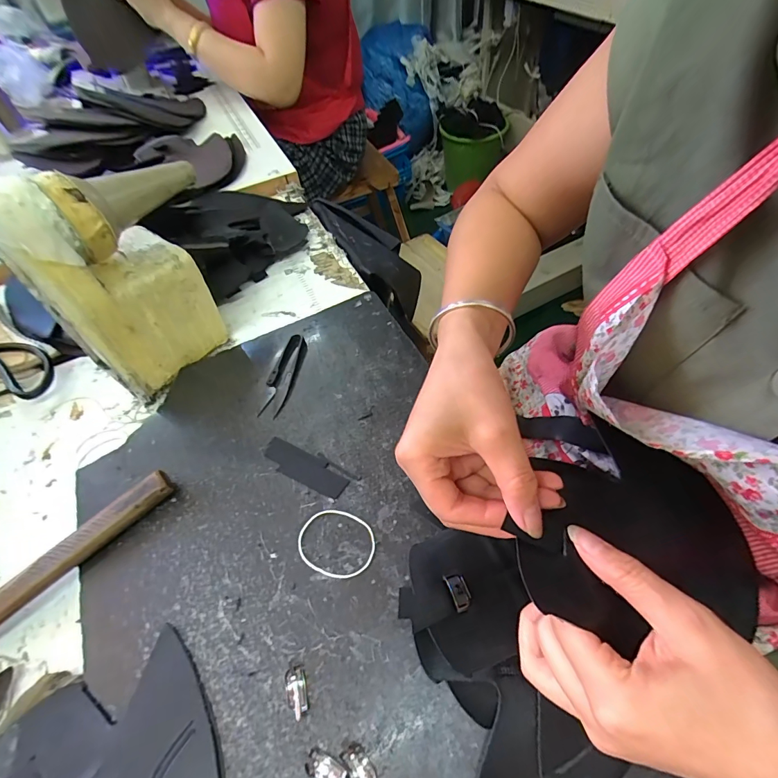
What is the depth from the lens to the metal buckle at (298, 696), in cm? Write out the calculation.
Edge pixels: (293, 665), (299, 721)
Physical size across the view ≈ 3.6 cm
Apparent size = √((299 − 293)² + (721 − 665)²) = 56 px
Focal length ≈ 400 px
Distance = focal length × physical size ÷ apparent size = 400 × 3.6 ÷ 56 = 25.7 cm
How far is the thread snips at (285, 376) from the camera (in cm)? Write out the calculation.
Edge pixels: (302, 335), (273, 417)
Physical size across the view ≈ 9.1 cm
Apparent size = √((302 − 273)² + (417 − 335)²) = 87 px
Distance = focal length × physical size ÷ apparent size = 400 × 9.1 ÷ 87 = 41.8 cm
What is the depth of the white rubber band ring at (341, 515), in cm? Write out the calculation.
Edge pixels: (297, 544), (376, 544)
Physical size across the view ≈ 6.3 cm
Apparent size = 376 − 297 = 79 px
Distance = focal length × physical size ÷ apparent size = 400 × 6.3 ÷ 79 = 31.9 cm
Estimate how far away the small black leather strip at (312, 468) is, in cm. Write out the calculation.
Edge pixels: (266, 446), (345, 488)
Physical size across the view ≈ 7.9 cm
Apparent size = √((345 − 266)² + (488 − 446)²) = 89 px
Distance = focal length × physical size ÷ apparent size = 400 × 7.9 ÷ 89 = 35.5 cm
